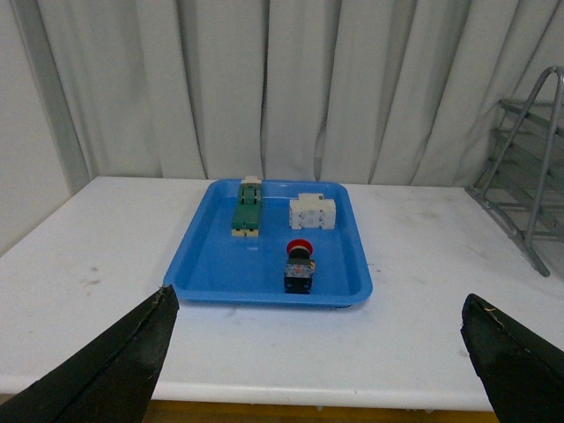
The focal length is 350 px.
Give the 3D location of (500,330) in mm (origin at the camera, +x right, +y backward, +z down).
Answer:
(52, -83, 27)

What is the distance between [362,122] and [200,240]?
37.2 centimetres

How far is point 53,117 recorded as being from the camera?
2.100 ft

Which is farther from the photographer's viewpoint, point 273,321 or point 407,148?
point 407,148

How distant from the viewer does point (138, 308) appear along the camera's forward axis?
0.086 m

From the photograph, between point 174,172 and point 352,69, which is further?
point 174,172

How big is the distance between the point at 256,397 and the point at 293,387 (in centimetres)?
3.8

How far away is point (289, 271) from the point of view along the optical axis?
457 millimetres

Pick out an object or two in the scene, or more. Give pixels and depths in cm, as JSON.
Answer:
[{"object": "button", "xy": [300, 265], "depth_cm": 46.4}]

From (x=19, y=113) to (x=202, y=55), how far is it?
0.310 m

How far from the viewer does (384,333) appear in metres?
0.418

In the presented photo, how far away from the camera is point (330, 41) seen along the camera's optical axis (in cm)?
59.7

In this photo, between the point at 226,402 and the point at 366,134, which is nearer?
the point at 226,402

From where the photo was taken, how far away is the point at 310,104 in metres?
0.650

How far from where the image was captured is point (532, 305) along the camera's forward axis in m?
0.461

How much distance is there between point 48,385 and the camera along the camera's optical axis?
6.3 centimetres

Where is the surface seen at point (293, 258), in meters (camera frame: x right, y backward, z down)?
(0.015, -0.480, 0.057)

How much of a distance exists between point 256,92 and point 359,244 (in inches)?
13.26
